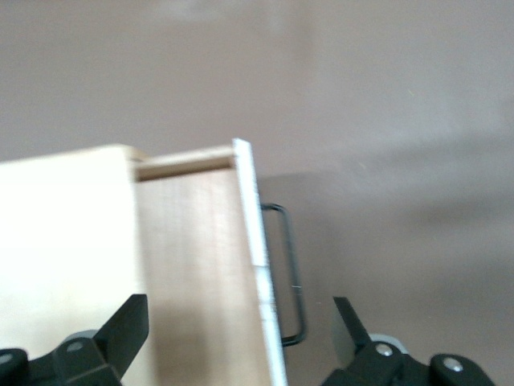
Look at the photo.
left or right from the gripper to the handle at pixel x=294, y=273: right
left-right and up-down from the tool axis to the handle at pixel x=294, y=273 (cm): 6.7 to the right, 9.6 down
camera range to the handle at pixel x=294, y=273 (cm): 51.3
